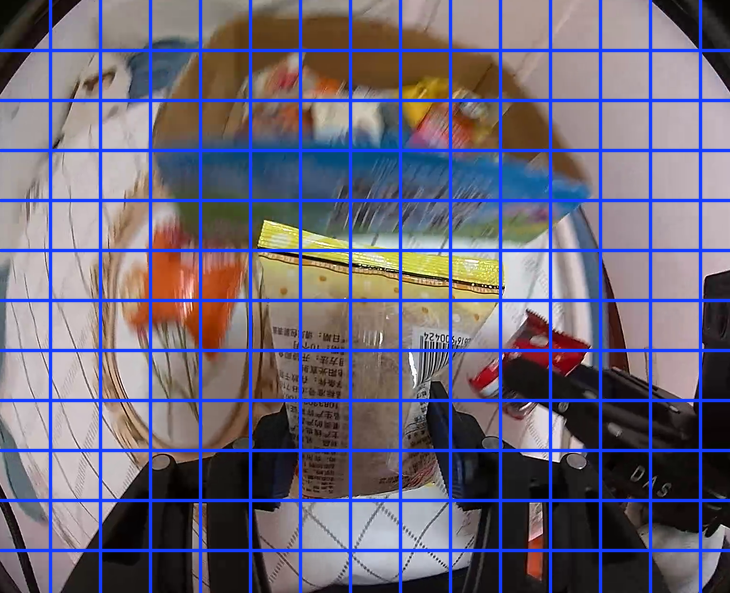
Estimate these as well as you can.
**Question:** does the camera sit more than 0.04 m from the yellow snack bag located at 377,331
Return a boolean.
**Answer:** True

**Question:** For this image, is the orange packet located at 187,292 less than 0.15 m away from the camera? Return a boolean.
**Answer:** False

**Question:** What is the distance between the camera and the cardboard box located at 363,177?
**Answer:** Approximately 0.164 m.

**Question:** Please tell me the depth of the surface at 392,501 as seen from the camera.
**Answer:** Approximately 0.222 m.

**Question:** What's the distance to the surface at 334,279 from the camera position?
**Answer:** Approximately 0.087 m.

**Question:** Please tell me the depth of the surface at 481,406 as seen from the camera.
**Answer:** Approximately 0.233 m.

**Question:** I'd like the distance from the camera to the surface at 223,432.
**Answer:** Approximately 0.203 m.

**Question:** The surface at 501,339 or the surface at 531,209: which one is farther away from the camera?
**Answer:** The surface at 501,339.

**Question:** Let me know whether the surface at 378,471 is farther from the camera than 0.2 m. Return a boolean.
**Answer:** False

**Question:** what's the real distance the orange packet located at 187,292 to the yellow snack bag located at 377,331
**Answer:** Approximately 0.201 m.

